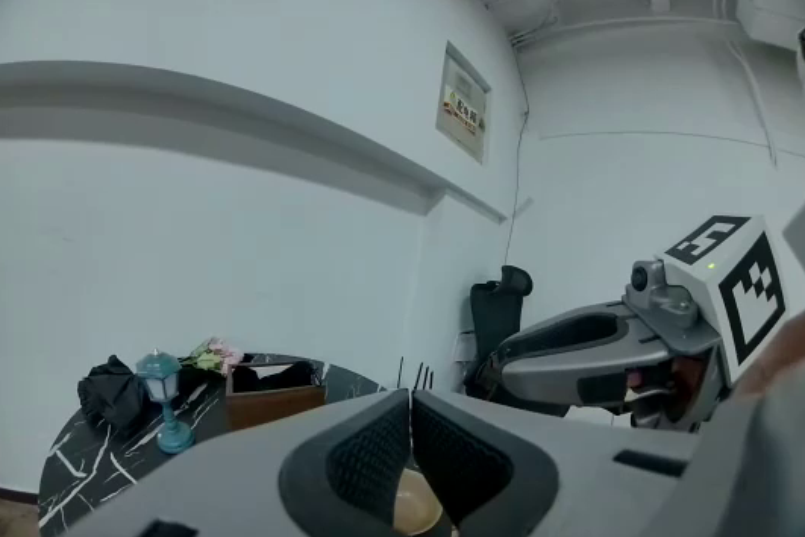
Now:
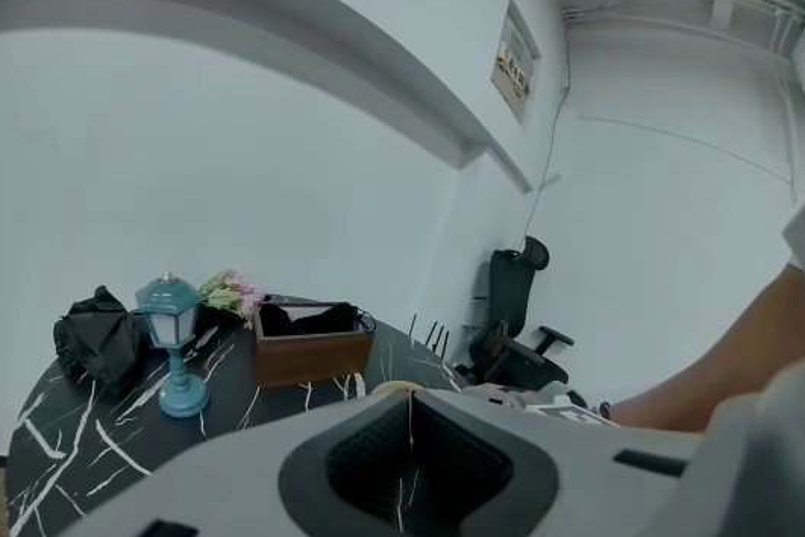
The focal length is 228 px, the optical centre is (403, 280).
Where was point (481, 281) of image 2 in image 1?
[465, 316]
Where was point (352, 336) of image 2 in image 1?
[307, 389]
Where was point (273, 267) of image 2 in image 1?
[255, 329]
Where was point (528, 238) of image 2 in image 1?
[505, 267]
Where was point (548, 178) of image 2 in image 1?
[519, 204]
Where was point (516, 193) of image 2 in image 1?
[490, 225]
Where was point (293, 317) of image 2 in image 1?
[261, 375]
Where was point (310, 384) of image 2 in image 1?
hidden
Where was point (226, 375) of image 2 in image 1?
[209, 422]
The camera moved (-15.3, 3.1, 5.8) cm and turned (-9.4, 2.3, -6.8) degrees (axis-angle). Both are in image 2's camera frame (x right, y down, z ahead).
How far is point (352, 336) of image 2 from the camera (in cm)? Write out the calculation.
Same point in image 1: (307, 389)
Lens distortion: too large to triangulate
Depth by eye ≈ 38.0 cm
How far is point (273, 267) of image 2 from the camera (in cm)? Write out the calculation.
Same point in image 1: (255, 329)
Lens distortion: too large to triangulate
Depth by eye ≈ 60.8 cm
